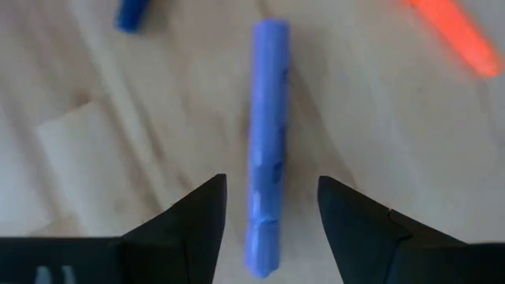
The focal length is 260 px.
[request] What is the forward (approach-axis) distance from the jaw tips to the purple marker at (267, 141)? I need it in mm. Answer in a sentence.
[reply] Moving straight along its axis, the tool tip reaches the level of the purple marker at (267, 141) after 13 mm.
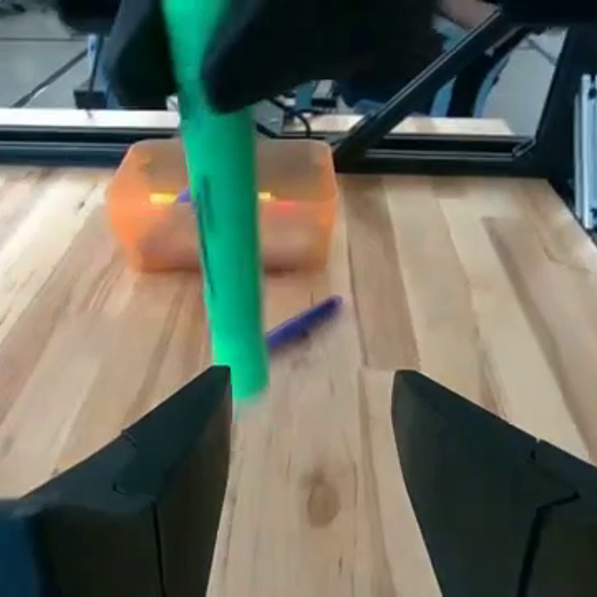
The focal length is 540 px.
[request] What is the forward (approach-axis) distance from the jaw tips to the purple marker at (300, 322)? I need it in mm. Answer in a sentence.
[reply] Moving straight along its axis, the tool tip reaches the level of the purple marker at (300, 322) after 273 mm.
